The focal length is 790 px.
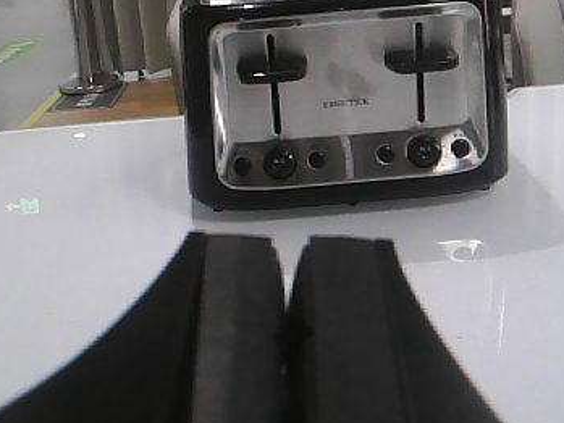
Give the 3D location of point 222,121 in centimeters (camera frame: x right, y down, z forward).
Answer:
(-4.7, -7.0, 61.6)

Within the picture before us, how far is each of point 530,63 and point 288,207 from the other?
2.586 feet

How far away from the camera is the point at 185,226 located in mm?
643

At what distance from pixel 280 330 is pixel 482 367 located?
0.371 m

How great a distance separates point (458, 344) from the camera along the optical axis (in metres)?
0.466

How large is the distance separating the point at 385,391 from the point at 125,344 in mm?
28

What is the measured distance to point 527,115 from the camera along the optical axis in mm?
834

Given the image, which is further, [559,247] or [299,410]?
[559,247]

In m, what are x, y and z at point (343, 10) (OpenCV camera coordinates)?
(0.047, -0.152, 0.587)

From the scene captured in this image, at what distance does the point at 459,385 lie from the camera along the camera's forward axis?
0.085 m

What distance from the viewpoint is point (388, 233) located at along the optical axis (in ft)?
1.987

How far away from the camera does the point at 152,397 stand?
3.04 inches

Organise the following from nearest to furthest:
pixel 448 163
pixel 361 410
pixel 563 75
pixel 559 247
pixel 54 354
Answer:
pixel 361 410 → pixel 54 354 → pixel 559 247 → pixel 448 163 → pixel 563 75

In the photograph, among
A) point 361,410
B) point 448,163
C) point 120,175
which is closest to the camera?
point 361,410

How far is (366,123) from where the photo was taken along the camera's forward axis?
2.042ft

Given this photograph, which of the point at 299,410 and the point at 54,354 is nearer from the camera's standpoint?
the point at 299,410

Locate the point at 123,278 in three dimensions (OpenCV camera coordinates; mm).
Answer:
(-111, 46, 571)

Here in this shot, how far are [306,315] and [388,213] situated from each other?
54.5 centimetres

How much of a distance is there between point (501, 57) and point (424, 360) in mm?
571

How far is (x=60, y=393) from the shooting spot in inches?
3.04

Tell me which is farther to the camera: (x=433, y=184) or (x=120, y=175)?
(x=120, y=175)

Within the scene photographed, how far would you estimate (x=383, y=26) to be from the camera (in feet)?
1.940

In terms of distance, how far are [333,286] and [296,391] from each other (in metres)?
0.019
